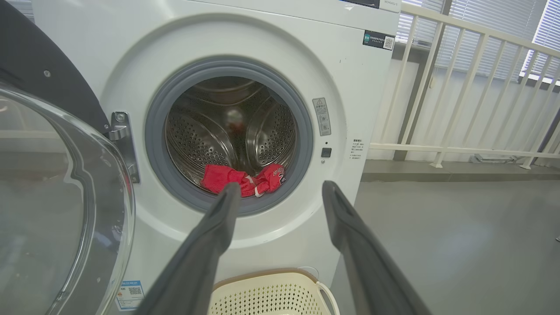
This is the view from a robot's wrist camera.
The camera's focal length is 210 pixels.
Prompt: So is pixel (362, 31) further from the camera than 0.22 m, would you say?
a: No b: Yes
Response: b: Yes

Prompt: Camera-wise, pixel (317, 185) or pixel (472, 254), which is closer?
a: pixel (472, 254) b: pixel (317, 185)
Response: b: pixel (317, 185)

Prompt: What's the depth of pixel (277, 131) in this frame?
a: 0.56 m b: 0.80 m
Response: b: 0.80 m

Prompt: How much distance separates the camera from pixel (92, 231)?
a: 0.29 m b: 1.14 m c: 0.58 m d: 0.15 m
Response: a: 0.29 m

